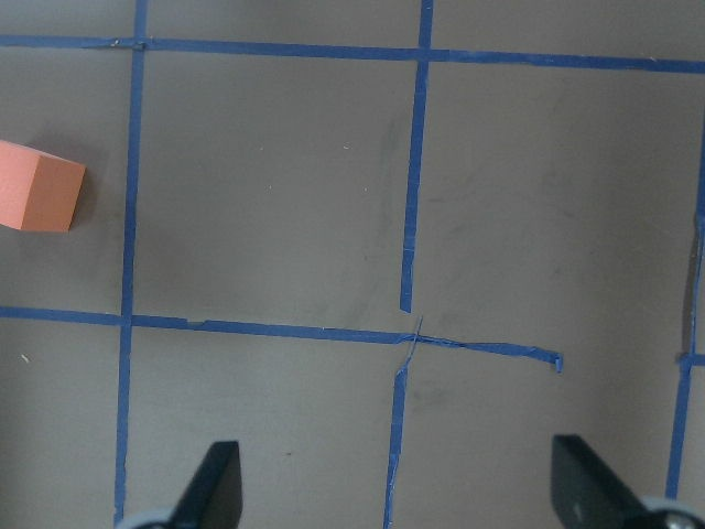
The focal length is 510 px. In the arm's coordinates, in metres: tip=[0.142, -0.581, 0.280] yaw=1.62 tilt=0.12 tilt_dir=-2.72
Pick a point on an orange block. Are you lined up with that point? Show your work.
Orange block: at (40, 182)
Where the gripper would land: (386, 335)
Gap right in the picture ≈ -0.266 m
Gap up in the picture ≈ 0.130 m
Picture right, in the arm's axes = (cos(yaw), sin(yaw)) = (cos(1.62), sin(1.62)) = (-0.049, 0.999)
Picture up, in the arm's axes = (-sin(yaw), cos(yaw)) = (-0.999, -0.049)
Move = gap right * picture right + gap up * picture up = -0.266 * (-0.049, 0.999) + 0.130 * (-0.999, -0.049) = (-0.117, -0.272) m
Goal = tip + move = (0.142, -0.581) + (-0.117, -0.272) = (0.025, -0.853) m
Distance to move = sqrt((-0.117)^2 + (-0.272)^2) = 0.296 m
Lined up (within 0.02 m)? 0.296 >= 0.02, so no
